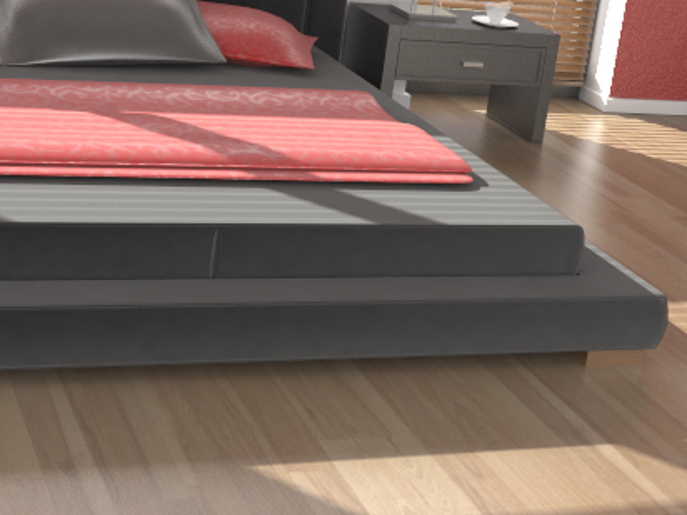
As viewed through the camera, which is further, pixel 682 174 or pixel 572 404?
pixel 682 174

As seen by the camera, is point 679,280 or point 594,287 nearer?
point 594,287

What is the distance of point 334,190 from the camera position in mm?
3576

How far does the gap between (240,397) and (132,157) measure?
0.69 metres

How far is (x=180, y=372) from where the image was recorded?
322 cm

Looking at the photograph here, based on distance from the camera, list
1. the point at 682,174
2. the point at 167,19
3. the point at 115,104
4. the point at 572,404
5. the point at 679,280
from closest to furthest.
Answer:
the point at 572,404 < the point at 115,104 < the point at 679,280 < the point at 167,19 < the point at 682,174

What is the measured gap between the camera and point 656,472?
3055 millimetres

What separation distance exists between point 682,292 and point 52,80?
1860 millimetres

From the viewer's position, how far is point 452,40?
5329 millimetres

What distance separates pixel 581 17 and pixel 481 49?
1.14m

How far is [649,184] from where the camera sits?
524 centimetres

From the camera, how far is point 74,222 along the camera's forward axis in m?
3.11

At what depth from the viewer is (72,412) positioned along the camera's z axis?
298 centimetres

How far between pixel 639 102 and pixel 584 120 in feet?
1.29

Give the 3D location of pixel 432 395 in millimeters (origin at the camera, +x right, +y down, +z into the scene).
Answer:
(197, 303, 3275)

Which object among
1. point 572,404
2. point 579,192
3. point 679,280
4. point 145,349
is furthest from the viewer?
point 579,192

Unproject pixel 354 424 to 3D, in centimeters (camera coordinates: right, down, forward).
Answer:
(2, 34, 309)

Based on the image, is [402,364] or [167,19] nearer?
[402,364]

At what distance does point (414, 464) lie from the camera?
295cm

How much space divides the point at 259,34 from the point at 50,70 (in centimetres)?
74

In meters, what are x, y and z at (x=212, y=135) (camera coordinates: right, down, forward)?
(-0.33, -0.31, 3.72)

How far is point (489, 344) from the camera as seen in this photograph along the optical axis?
3.39 metres

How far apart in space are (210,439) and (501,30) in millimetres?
2848
